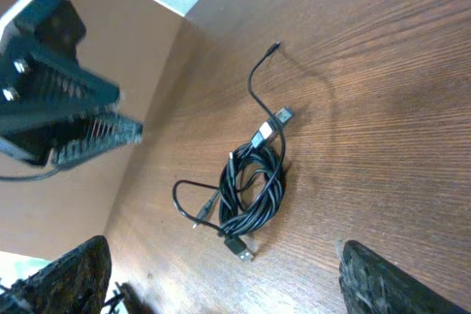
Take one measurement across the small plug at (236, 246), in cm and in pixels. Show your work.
True size ≈ 3.0 cm
Opposite edges: (228, 238), (251, 260)
Size in the image = √((251 − 228)² + (260 − 238)²) = 32 px
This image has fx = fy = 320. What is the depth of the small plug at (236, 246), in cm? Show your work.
Depth = focal length × true size ÷ size in the image = 320 × 3.0 ÷ 32 = 30.0 cm
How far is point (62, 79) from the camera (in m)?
0.205
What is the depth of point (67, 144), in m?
0.251
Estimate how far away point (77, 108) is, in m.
0.201
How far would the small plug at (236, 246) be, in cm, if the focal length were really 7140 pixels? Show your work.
Depth = focal length × true size ÷ size in the image = 7140 × 3.0 ÷ 32 = 669.4 cm
